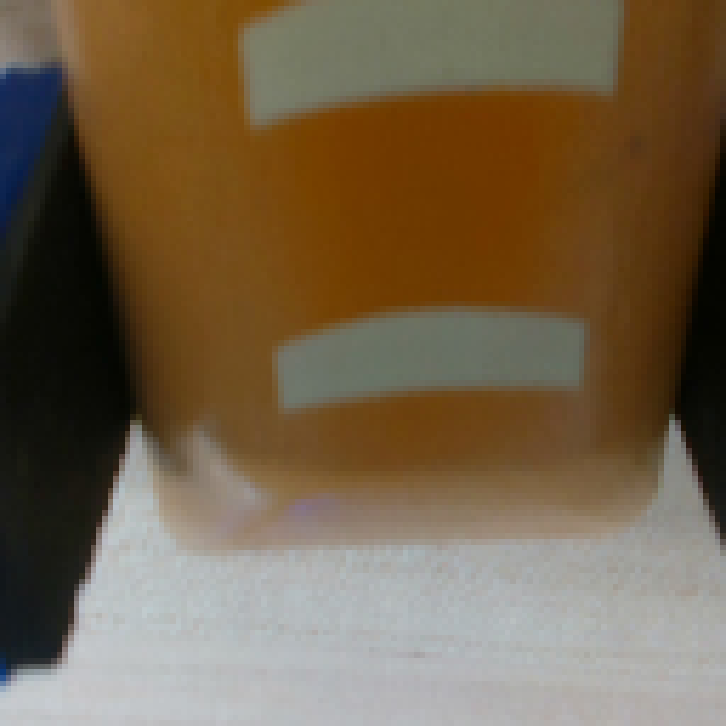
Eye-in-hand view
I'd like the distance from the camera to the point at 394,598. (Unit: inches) Depth: 3.9 in.
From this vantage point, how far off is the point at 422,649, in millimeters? Roughly 104 mm.
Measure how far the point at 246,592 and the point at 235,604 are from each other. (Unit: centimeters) They're about 0.2 cm apart.
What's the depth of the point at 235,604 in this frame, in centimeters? Roughly 10.1 cm from the viewpoint.
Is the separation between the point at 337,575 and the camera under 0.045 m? no
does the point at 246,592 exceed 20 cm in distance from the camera no
